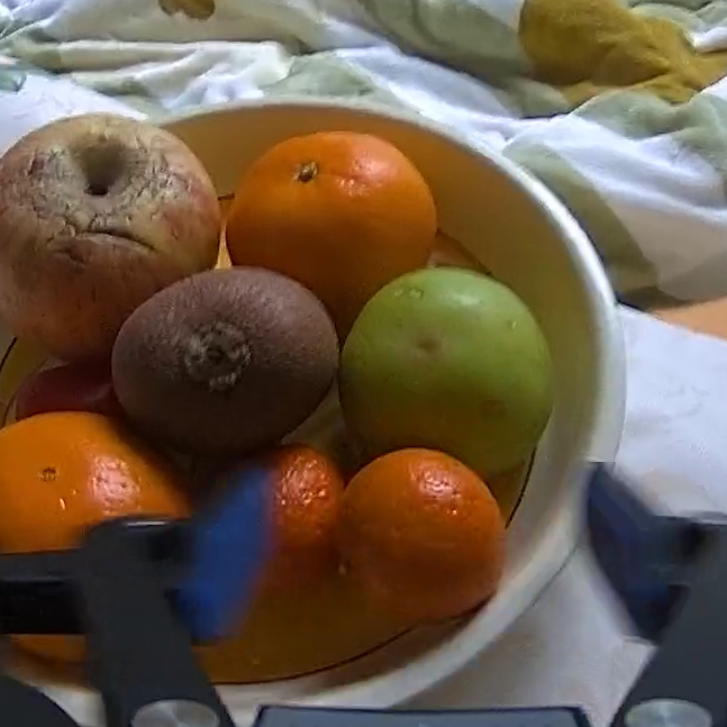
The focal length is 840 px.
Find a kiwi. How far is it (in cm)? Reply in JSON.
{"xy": [228, 357], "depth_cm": 16.8}
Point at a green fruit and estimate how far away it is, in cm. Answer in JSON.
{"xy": [447, 357], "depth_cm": 17.8}
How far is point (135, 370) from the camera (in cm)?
17.6
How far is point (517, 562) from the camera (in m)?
0.17
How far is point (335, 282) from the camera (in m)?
0.21
